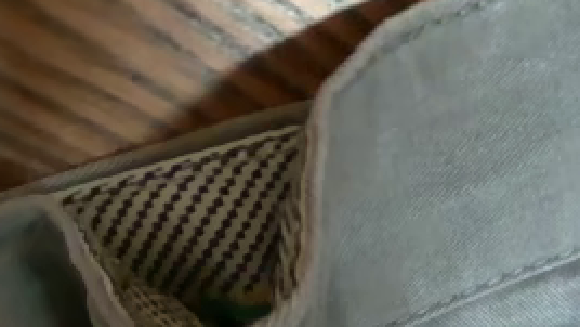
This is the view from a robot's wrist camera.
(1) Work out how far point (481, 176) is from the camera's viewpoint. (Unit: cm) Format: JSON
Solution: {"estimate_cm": 9.6}
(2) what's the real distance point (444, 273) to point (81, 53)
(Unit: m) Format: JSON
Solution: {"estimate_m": 0.057}
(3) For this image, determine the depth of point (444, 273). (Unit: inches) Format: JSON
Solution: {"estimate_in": 3.9}
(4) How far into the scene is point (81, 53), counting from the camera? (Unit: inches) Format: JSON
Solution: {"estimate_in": 3.0}
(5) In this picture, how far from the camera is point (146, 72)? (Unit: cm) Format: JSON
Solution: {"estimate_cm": 7.8}
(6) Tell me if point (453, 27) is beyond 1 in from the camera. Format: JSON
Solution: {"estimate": true}
